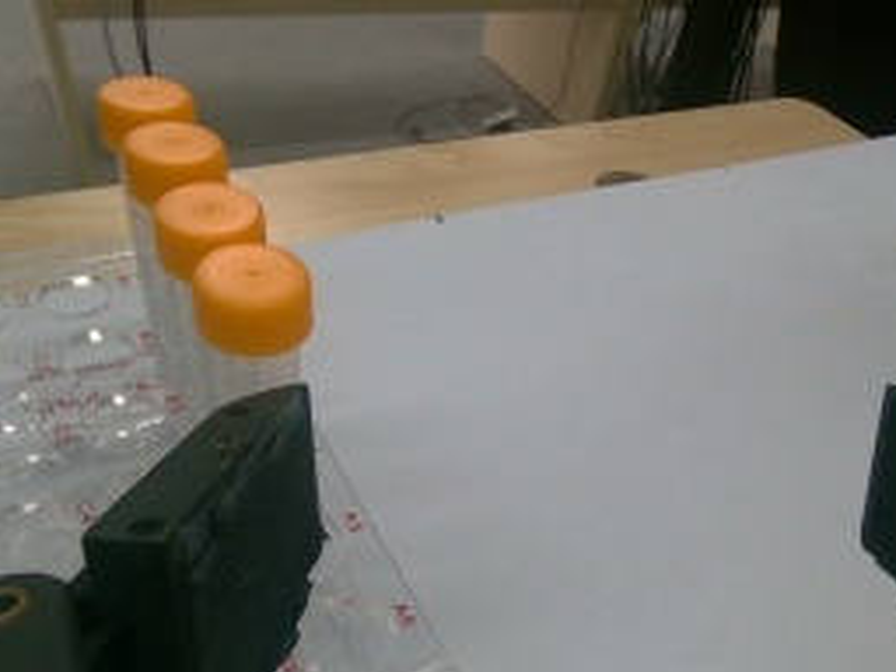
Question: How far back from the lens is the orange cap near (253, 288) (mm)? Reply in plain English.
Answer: Looking through the camera, the orange cap near (253, 288) is about 133 mm away.

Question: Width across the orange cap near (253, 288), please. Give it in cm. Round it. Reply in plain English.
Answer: In reality, the orange cap near (253, 288) is 2 cm wide.

